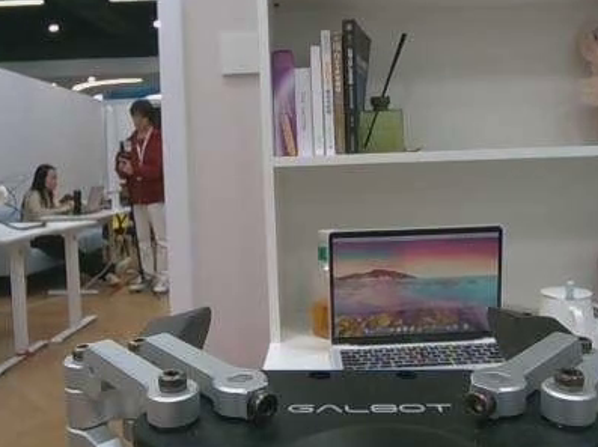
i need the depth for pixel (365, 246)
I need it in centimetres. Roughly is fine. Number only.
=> 100
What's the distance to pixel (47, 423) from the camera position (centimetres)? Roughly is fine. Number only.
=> 263
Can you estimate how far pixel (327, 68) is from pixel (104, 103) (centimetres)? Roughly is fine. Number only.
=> 609
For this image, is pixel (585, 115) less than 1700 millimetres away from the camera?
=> yes
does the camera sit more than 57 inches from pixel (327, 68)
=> no
